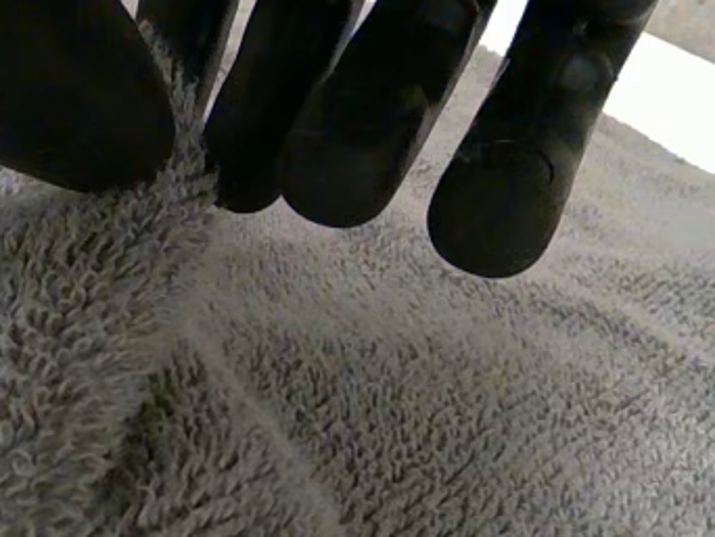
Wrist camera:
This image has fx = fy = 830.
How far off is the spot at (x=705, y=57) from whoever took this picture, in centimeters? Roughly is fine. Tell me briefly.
The depth of the spot at (x=705, y=57) is 72 cm.
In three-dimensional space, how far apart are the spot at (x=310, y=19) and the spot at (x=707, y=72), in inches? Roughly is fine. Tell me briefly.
Between the spot at (x=310, y=19) and the spot at (x=707, y=72), the distance is 24 in.
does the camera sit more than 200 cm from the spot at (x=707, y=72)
No
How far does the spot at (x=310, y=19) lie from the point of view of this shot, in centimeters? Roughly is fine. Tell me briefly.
The spot at (x=310, y=19) is at a depth of 13 cm.
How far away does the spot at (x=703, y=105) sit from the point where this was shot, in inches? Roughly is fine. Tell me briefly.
The depth of the spot at (x=703, y=105) is 23 in.
